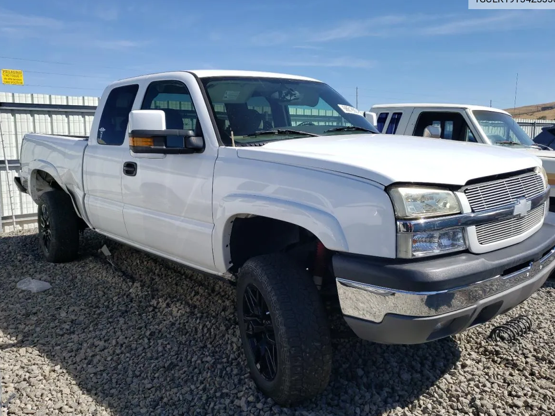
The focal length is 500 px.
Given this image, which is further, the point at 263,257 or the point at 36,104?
the point at 36,104

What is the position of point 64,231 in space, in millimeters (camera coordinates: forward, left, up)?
(5583, 2397, -266)

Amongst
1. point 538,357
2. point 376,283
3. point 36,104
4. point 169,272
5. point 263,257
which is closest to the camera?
point 376,283

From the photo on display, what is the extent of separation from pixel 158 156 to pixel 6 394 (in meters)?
1.88

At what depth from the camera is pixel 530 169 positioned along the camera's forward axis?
3219 mm

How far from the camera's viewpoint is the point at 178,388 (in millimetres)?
3212

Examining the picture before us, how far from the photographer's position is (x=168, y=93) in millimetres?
3973

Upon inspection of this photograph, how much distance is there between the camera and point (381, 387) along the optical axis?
3.19 meters

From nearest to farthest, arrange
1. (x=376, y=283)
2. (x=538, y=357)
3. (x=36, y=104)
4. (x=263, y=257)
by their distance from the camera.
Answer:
(x=376, y=283)
(x=263, y=257)
(x=538, y=357)
(x=36, y=104)

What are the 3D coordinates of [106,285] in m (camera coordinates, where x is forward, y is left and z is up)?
(5.09, 1.75, -0.79)

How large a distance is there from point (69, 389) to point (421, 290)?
91.9 inches

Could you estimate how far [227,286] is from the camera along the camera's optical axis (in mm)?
4944

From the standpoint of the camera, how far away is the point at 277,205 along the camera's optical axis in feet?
9.31

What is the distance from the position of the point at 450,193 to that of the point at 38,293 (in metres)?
4.16

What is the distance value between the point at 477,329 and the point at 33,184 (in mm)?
5250

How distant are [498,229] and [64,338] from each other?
10.7ft

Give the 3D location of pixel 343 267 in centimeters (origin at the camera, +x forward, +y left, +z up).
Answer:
(250, -33, -30)

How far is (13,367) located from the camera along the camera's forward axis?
3.45 metres

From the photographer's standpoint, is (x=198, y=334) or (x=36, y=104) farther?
(x=36, y=104)

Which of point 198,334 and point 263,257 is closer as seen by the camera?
point 263,257

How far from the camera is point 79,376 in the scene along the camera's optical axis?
3.38 metres

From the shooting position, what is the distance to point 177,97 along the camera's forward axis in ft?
12.6

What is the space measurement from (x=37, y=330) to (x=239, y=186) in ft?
7.57
